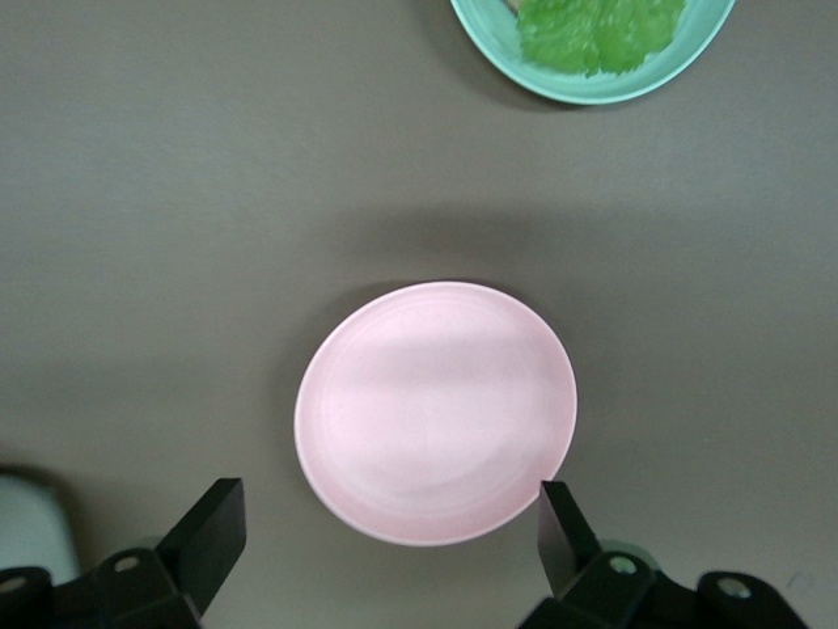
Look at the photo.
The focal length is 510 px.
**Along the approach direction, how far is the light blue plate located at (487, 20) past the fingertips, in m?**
0.160 m ahead.

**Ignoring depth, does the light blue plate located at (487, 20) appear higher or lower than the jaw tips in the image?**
The light blue plate located at (487, 20) is higher in the image.

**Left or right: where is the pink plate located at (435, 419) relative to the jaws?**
Right, I think.

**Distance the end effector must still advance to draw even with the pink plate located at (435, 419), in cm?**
About 20.7 cm.

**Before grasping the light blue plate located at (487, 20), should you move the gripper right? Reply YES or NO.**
YES.

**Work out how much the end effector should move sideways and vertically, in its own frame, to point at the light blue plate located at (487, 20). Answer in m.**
Move the gripper 0.049 m to the right and 0.230 m up.

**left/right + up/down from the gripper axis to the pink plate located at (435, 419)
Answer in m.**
The in-plane displacement from the gripper axis to the pink plate located at (435, 419) amounts to 0.019 m to the right and 0.029 m down.

